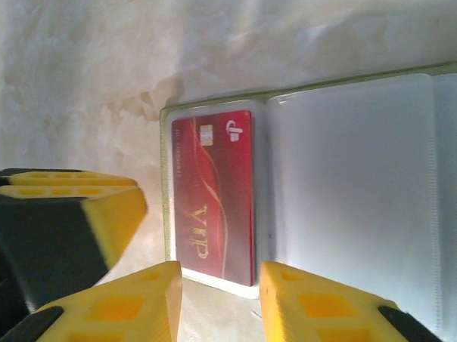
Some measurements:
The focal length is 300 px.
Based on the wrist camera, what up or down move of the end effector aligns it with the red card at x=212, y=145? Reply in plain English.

It's 1.4 centimeters up.

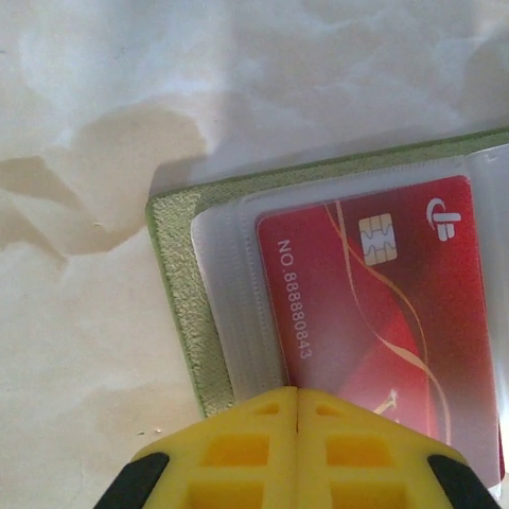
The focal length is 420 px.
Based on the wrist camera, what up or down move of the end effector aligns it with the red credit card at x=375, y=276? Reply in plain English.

It's 2.6 centimeters up.

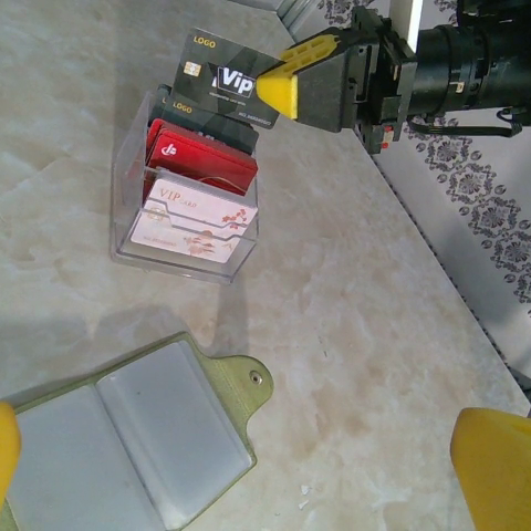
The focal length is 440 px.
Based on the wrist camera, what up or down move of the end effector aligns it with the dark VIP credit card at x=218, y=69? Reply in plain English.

It's 6.4 centimeters up.

